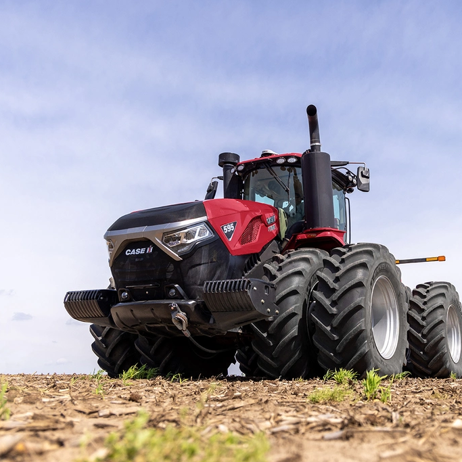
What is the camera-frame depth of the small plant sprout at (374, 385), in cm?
434.4
